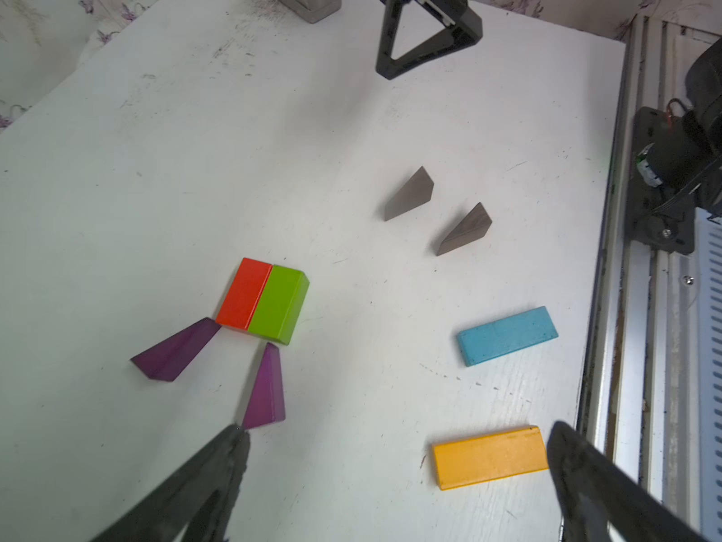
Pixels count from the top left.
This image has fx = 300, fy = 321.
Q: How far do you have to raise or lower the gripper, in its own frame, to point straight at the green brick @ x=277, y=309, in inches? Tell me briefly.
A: Move 2.5 inches down.
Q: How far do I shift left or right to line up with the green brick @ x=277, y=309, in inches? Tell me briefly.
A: I'd say 4.1 inches to the left.
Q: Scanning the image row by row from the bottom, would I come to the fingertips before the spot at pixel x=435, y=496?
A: No.
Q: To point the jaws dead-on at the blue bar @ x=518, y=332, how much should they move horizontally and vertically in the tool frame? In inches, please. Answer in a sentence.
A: Move the gripper 4.4 inches to the right and 3.6 inches down.
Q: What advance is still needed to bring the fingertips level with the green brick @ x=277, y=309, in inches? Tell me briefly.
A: 6.3 inches.
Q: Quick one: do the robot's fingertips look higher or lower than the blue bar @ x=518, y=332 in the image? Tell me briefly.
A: In the image, the robot's fingertips appear lower than the blue bar @ x=518, y=332.
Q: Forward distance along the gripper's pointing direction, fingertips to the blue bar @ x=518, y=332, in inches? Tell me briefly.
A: It's 6.5 inches.
